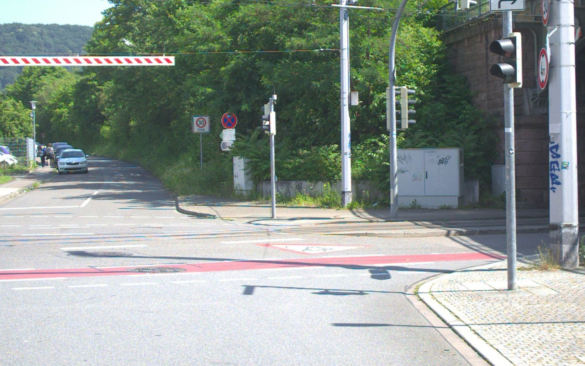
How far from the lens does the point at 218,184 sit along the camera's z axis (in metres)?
41.1

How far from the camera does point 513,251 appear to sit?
68.0 ft

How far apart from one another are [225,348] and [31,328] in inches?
85.0

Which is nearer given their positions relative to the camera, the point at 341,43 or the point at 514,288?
the point at 514,288

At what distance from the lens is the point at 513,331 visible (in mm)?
10802

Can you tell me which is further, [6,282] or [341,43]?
[341,43]

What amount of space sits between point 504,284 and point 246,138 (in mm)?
26689

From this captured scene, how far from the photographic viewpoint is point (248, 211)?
110ft

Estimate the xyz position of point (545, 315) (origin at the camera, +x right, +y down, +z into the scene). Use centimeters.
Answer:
(255, 132, 1180)

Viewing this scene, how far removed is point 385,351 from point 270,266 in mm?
7688

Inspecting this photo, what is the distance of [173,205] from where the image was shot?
37181 mm

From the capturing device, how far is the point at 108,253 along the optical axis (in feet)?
62.2

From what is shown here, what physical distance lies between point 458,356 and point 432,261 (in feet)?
29.8

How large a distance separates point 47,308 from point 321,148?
82.2 feet

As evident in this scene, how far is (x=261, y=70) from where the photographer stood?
40.3 meters

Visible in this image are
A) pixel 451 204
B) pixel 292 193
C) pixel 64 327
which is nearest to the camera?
pixel 64 327

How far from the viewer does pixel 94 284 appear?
14.8 metres

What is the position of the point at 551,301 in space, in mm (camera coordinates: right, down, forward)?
(2871, 1306, 12987)

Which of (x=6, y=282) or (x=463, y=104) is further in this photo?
(x=463, y=104)

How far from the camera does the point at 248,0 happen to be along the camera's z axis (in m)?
41.6

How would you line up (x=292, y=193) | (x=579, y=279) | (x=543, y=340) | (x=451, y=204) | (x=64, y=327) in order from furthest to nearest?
(x=292, y=193)
(x=451, y=204)
(x=579, y=279)
(x=64, y=327)
(x=543, y=340)

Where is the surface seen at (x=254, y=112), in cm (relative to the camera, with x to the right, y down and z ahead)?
(-136, -247, 4147)

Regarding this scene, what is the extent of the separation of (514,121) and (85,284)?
21941mm
